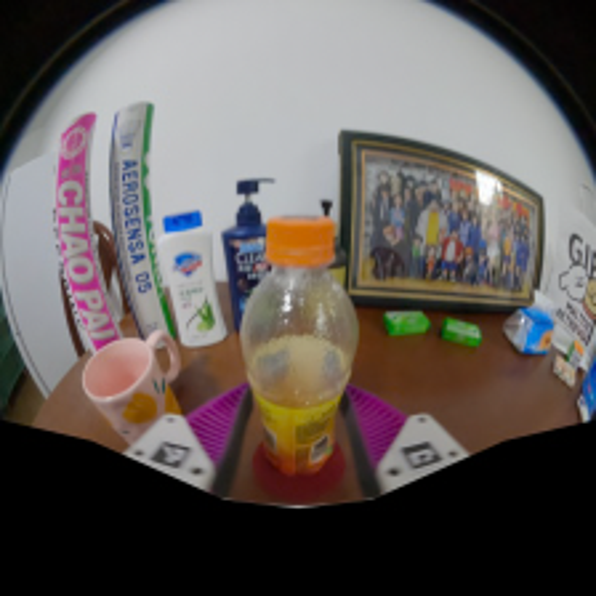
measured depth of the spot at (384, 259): 44 cm
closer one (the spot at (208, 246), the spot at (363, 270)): the spot at (208, 246)
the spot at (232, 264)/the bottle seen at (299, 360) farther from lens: the spot at (232, 264)
